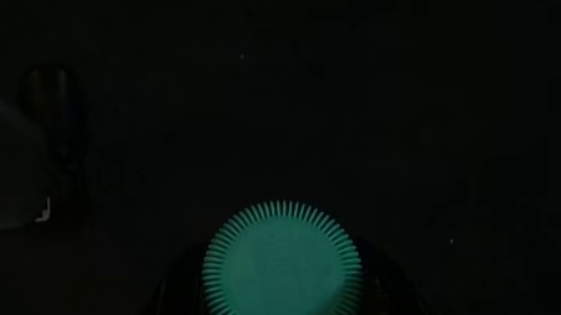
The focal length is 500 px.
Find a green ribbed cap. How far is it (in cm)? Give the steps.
Pixel: (283, 267)
Edge pixels: (204, 284), (360, 284)
Size in pixels = 360 - 204 = 156 px
True size ≈ 2.7 cm
Depth = focal length × true size / size in pixels = 500 × 2.7 / 156 = 8.7 cm
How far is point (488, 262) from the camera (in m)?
0.682
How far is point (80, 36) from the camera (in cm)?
56.1
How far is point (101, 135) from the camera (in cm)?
58.0
